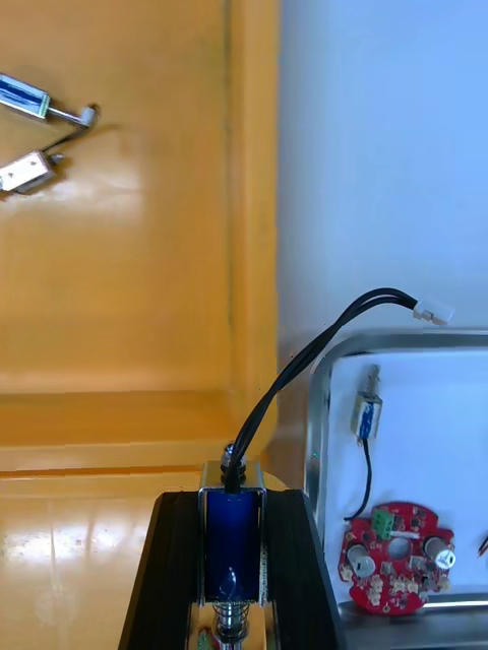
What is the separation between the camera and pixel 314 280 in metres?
0.274

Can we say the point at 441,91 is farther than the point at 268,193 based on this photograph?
Yes

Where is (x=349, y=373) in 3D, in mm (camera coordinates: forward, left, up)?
(285, -82, -41)

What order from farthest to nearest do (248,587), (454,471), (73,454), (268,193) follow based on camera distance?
1. (454,471)
2. (73,454)
3. (268,193)
4. (248,587)

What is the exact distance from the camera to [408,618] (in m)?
0.313

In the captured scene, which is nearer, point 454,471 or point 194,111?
point 194,111

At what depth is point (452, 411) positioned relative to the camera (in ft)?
0.967

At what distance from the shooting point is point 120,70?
0.242 metres

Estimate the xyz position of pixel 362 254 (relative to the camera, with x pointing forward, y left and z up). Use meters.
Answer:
(0.273, -0.088, 0.042)

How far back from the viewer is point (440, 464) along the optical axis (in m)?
0.302

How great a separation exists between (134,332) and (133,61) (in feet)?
0.558

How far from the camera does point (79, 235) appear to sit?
259 millimetres

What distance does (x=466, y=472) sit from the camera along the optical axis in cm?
30.5

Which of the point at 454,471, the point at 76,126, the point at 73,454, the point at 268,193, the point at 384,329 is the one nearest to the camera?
the point at 268,193

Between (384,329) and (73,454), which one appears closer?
(73,454)

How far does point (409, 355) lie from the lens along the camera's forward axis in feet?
0.933

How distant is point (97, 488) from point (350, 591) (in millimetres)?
222

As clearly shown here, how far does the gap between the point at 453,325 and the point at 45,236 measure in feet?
0.944

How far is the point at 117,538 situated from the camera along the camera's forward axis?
29.8cm

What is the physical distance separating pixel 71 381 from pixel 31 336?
0.041 m

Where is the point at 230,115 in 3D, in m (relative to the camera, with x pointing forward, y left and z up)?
(0.250, 0.003, 0.126)

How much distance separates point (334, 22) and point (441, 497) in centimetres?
34.5

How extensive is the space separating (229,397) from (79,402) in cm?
10.2
